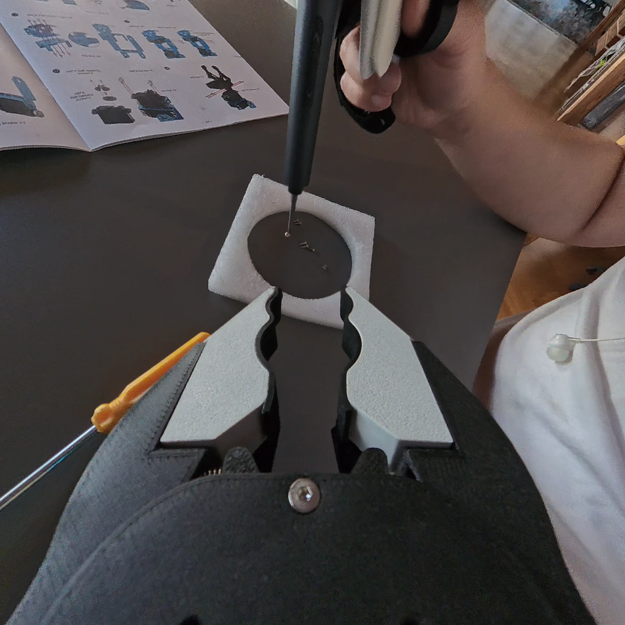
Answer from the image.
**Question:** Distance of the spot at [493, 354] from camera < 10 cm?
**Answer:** no

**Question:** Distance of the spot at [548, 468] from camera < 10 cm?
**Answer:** no

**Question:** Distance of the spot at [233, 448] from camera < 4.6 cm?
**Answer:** no

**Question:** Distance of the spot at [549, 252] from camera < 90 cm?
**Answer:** no

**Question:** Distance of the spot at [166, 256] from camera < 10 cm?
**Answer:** no

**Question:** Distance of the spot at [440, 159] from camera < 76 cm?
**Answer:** yes

